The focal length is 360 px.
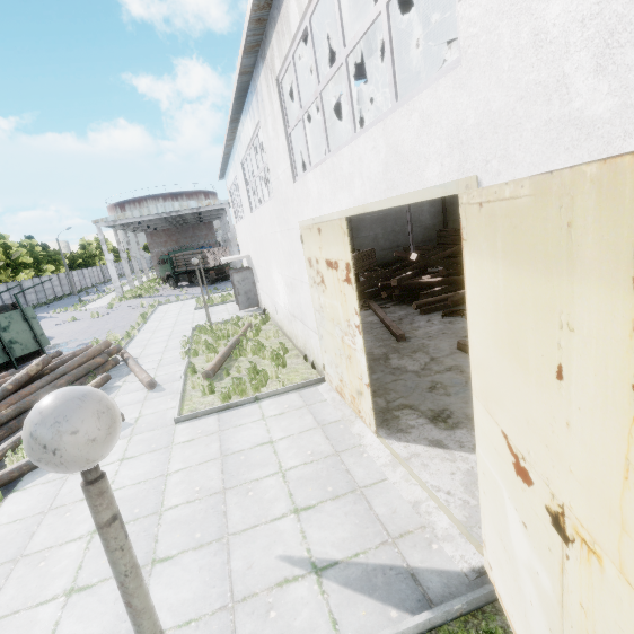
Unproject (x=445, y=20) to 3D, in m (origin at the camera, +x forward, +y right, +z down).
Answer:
(9.42, 3.29, -7.65)

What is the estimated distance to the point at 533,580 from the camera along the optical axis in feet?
8.74

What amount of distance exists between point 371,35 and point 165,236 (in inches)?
2145

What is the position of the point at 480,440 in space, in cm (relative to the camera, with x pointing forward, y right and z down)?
(341, 151, 115)

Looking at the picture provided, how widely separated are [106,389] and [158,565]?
837 cm

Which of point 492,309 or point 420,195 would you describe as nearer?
point 492,309

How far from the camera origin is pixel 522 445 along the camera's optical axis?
2.49 m

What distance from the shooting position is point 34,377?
11.3 meters

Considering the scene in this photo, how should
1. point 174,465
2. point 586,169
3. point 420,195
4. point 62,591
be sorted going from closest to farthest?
point 586,169 → point 420,195 → point 62,591 → point 174,465

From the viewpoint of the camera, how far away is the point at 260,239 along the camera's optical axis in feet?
48.5

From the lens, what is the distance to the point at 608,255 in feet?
4.72

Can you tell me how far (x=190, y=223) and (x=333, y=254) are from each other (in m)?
56.0

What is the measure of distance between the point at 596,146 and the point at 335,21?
8.25 metres

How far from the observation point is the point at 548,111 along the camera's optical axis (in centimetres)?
225

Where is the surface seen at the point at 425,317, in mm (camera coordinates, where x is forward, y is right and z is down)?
(13098, 3891, 17)

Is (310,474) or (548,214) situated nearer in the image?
(548,214)

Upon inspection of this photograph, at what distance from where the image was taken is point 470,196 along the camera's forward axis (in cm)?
274

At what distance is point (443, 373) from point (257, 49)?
8.58 m

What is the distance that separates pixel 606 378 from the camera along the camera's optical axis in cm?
156

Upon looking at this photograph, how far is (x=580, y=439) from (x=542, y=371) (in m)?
0.40

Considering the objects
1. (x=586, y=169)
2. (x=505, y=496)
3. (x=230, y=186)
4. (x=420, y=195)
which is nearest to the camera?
(x=586, y=169)

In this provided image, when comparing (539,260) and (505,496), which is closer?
(539,260)

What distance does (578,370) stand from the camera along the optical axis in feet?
5.73
